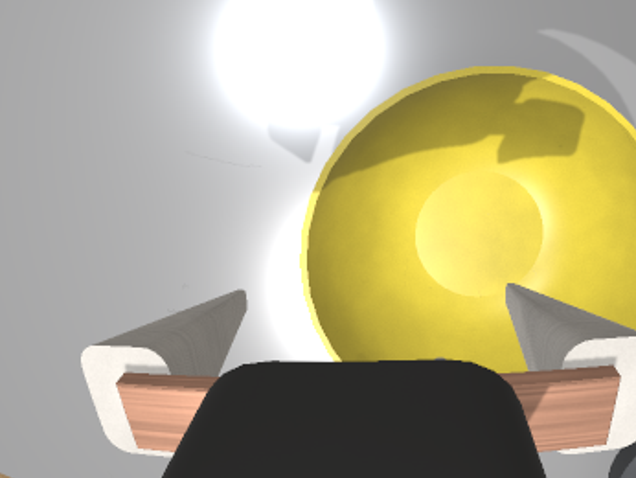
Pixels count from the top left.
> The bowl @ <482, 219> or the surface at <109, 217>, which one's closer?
the bowl @ <482, 219>
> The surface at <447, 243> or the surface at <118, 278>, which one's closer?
the surface at <447, 243>
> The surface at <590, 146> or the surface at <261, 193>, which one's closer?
the surface at <590, 146>
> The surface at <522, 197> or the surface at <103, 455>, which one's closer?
the surface at <522, 197>
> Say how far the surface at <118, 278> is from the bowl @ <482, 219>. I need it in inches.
8.4 inches
